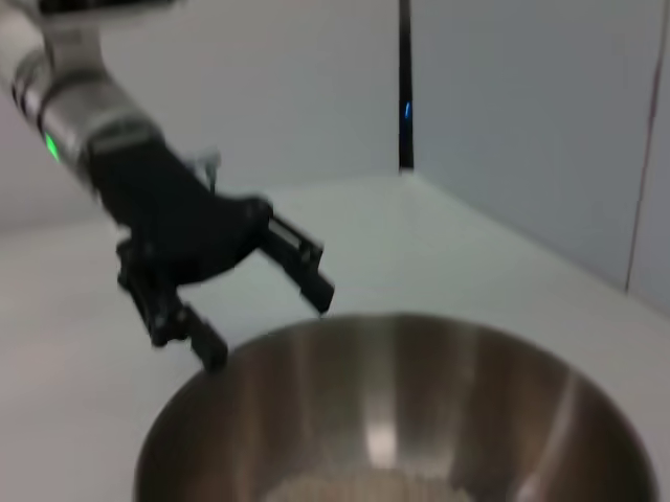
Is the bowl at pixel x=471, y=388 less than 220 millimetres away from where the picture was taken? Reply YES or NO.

NO

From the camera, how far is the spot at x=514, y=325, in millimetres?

I'd estimate 526 millimetres.

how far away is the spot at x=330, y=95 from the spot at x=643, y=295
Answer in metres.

They're about 0.468 metres apart.

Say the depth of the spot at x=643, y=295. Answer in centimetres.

I'd estimate 55.0 centimetres.

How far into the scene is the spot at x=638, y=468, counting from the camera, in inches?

Roughly 10.5 inches.

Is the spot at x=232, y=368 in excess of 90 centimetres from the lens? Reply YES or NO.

NO

